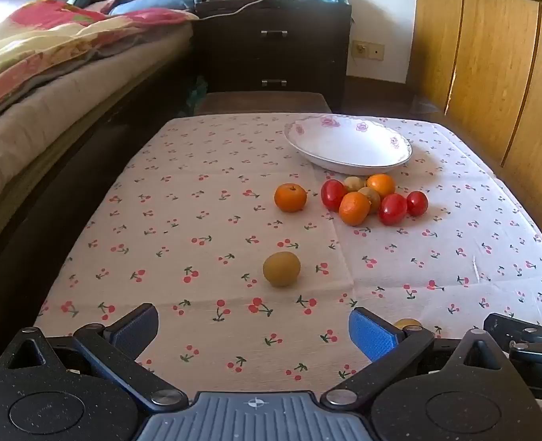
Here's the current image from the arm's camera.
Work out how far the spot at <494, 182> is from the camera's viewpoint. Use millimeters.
approximately 380 millimeters

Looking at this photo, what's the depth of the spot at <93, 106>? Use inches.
approximately 14.0 inches

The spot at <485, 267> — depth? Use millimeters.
approximately 255 millimeters

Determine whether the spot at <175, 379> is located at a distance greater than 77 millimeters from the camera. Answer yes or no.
yes

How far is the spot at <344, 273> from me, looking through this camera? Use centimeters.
approximately 25.4 centimeters

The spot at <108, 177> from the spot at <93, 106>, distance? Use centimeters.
approximately 11.1 centimeters

